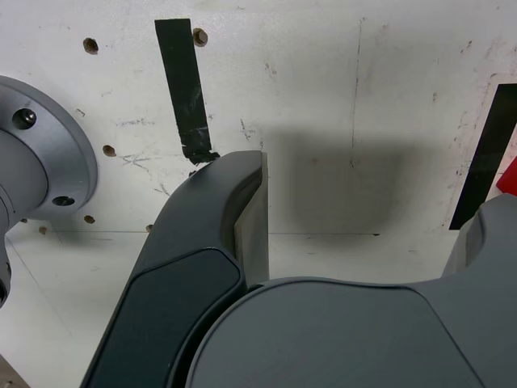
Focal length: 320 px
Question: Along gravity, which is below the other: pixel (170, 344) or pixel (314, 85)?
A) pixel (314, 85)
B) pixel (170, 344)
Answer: A) pixel (314, 85)

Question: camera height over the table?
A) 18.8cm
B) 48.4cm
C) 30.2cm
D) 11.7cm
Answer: A) 18.8cm

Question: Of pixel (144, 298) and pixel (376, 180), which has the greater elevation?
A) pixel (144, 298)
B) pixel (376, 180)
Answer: A) pixel (144, 298)

